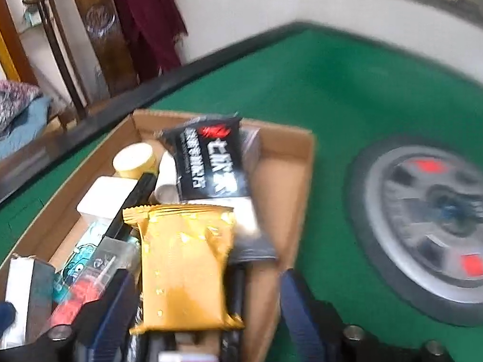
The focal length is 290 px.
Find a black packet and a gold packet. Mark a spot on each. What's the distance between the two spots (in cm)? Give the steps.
Black packet: at (211, 164), depth ≈ 21.4 cm
Gold packet: at (187, 269), depth ≈ 15.6 cm
Gap in the image plane ≈ 6.6 cm
Depth gap = 21.4 − 15.6 = 5.8 cm
Distance = √(gap in the image plane² + depth gap²) = √(6.6² + 5.8²) = 8.8 cm
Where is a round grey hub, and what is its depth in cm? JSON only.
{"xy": [445, 222], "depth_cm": 19.5}
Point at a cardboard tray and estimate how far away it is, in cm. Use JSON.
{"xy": [282, 193], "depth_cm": 24.4}
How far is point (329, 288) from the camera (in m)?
0.184
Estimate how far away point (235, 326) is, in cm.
15.1
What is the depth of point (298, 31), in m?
0.549
